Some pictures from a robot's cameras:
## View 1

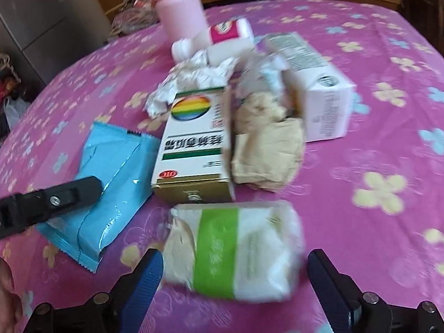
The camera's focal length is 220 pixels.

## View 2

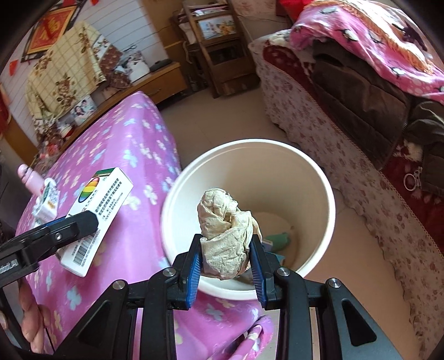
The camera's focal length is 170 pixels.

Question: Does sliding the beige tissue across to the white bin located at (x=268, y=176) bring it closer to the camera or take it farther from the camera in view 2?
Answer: farther

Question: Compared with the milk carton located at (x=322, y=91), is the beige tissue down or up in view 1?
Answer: down

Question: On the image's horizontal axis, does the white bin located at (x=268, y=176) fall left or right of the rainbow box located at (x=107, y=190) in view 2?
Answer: right

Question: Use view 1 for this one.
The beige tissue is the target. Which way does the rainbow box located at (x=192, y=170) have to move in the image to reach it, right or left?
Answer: right

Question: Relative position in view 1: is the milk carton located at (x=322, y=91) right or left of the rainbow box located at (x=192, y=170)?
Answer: right

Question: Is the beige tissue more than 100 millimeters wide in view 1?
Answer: no

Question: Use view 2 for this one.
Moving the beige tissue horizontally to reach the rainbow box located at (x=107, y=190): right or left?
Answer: left

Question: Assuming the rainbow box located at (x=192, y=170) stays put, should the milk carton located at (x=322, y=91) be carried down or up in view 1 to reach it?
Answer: down

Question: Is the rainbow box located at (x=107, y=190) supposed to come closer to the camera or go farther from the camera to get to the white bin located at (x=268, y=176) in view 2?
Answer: farther

